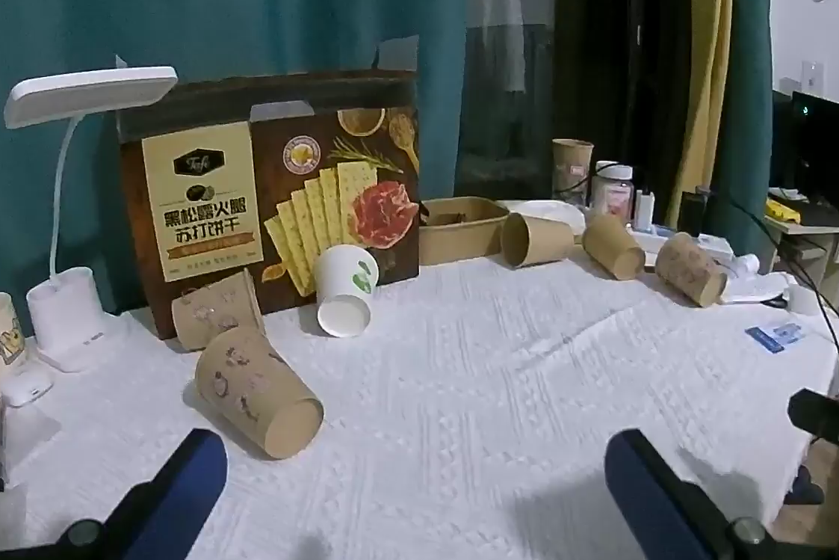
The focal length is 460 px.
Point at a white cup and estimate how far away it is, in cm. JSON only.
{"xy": [346, 271], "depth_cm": 47.5}
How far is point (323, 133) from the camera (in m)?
0.463
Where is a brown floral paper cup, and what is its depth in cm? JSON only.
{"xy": [242, 379], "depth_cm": 31.0}
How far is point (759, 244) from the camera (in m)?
1.042
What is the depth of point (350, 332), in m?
0.475
